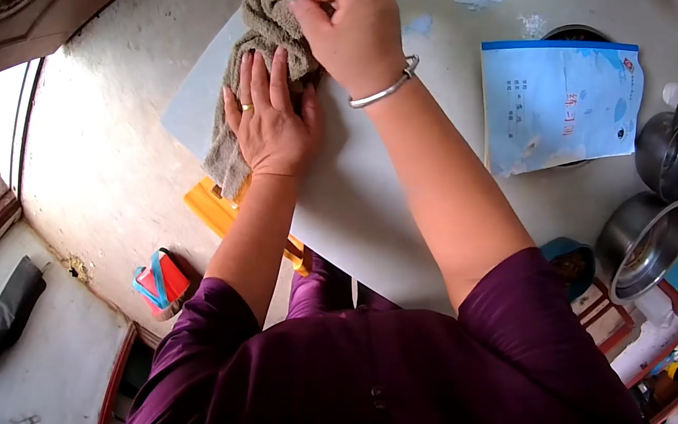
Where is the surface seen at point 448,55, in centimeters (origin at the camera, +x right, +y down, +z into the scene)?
(12.1, -18.3, 32.8)

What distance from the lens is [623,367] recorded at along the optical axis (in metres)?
1.55

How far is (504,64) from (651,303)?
232.8cm

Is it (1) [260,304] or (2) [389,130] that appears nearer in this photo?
(2) [389,130]

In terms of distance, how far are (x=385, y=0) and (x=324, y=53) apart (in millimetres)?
64

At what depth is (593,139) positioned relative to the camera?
0.33 m

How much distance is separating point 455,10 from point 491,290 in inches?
12.00

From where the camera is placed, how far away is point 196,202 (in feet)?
2.60

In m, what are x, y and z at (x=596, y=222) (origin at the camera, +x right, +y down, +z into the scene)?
(0.465, 0.030, 0.455)

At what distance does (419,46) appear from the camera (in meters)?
0.32

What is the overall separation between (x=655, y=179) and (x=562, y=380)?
0.46m

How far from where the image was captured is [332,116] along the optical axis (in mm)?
373

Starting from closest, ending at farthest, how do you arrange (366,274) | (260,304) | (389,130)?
(389,130), (260,304), (366,274)

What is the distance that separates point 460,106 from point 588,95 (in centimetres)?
17.3

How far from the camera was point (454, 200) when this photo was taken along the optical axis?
245 millimetres

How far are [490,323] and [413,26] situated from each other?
317 mm

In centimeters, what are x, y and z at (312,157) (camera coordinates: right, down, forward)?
(-3.2, -6.3, 38.0)

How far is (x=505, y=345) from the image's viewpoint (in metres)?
0.21

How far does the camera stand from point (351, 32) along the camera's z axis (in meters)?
0.21

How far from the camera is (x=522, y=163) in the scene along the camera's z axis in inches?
14.14

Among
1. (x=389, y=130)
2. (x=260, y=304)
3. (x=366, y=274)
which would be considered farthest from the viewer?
(x=366, y=274)
